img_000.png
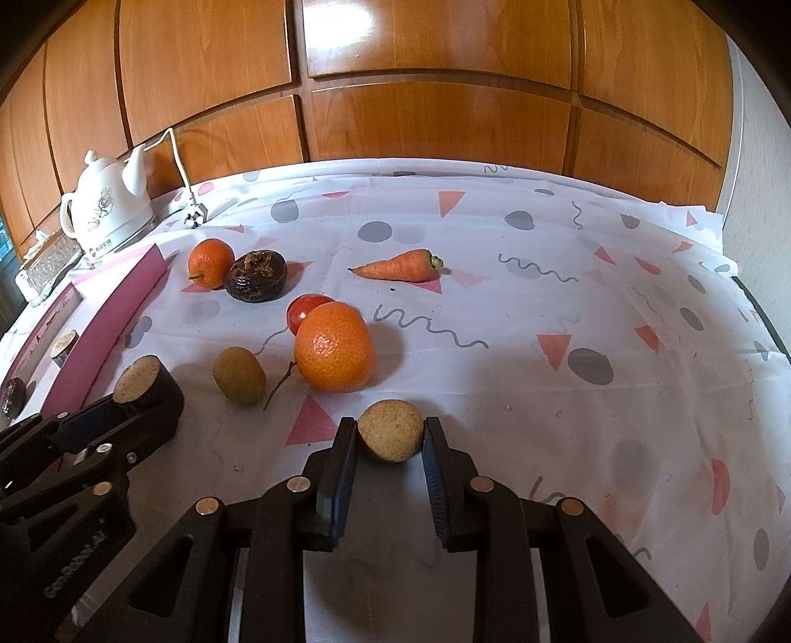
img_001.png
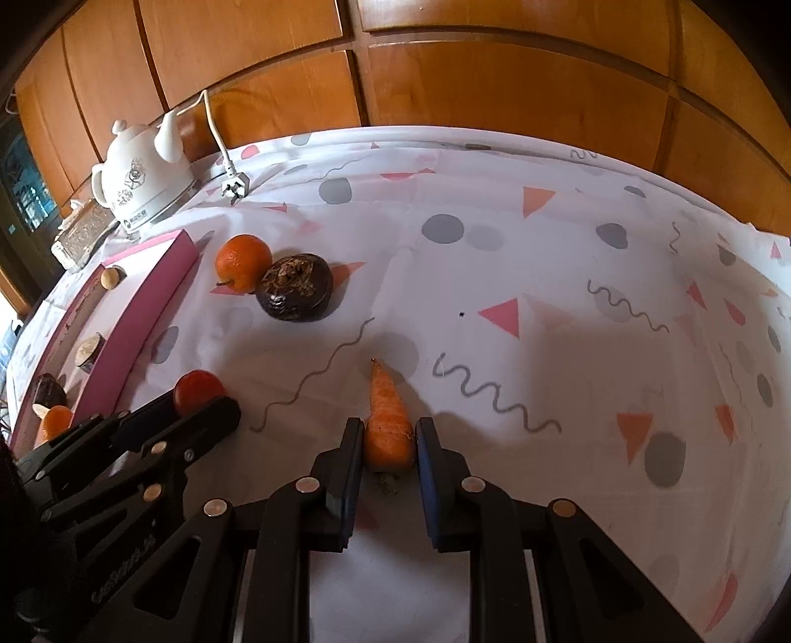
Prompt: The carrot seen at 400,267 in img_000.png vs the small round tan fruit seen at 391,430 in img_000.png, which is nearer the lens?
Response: the small round tan fruit

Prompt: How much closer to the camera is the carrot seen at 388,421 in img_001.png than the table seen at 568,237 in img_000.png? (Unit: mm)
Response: 130 mm

